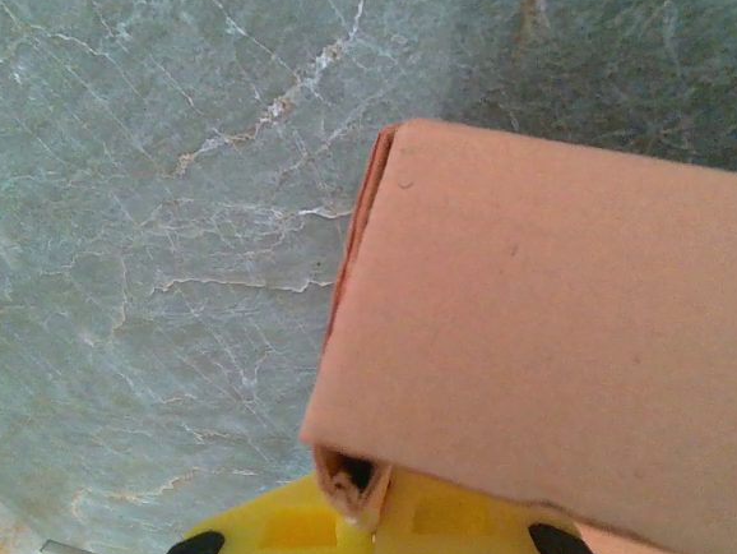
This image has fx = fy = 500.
Prompt: Does pixel (188,433) sit beyond the 50 centimeters mark from the camera? Answer yes or no.
Response: no

Prompt: What's the camera's distance to the paper box at (556,346)?
Response: about 5.1 centimeters

Prompt: Tell me if pixel (242,447) is farther away than pixel (305,243). Answer yes or no.
Response: yes

Prompt: Along the viewing direction, how far away is pixel (276,415)?
Response: about 18.3 centimeters

Prompt: Between pixel (305,243) and the paper box at (556,346), how far is it?
Response: about 8.6 centimeters

Prompt: Checking: how far is pixel (295,458) from my camera right now?
Response: about 19.8 centimeters

